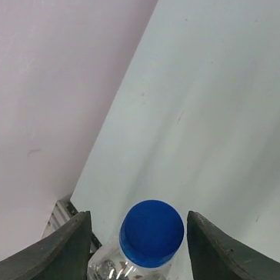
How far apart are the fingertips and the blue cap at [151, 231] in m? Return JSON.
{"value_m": 0.011}
